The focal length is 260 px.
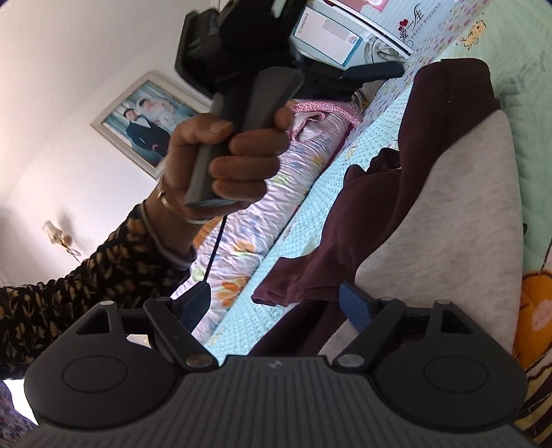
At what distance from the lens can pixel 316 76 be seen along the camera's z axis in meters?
0.196

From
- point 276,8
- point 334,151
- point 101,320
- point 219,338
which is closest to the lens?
point 101,320

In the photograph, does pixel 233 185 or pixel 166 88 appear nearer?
pixel 233 185

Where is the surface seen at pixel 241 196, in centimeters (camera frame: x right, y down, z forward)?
(-2.7, -2.1, 18.6)

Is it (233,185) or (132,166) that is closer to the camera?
(233,185)

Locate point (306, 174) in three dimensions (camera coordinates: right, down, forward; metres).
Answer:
(0.132, -0.237, 1.175)

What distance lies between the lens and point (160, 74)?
181.3 cm

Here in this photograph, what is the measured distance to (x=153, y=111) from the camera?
1.742 metres

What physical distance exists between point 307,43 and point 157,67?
1436mm

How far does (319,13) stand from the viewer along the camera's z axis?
1659 millimetres

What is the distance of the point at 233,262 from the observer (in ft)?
3.404

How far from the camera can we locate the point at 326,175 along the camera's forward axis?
101.3cm

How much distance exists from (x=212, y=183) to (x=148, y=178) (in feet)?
5.698

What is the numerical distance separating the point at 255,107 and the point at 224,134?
1.29 inches

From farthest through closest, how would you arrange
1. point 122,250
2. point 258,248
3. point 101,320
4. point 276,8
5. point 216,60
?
point 258,248, point 122,250, point 216,60, point 276,8, point 101,320

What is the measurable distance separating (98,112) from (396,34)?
2516 mm

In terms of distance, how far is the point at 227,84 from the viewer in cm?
18.0

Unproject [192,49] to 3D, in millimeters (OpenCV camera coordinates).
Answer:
(-65, -135, 156)

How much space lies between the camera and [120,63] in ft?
5.385

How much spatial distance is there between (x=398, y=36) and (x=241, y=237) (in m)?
1.958

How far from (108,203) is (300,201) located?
1.369 metres

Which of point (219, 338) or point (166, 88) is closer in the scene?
point (219, 338)

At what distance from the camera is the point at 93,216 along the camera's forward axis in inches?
59.33
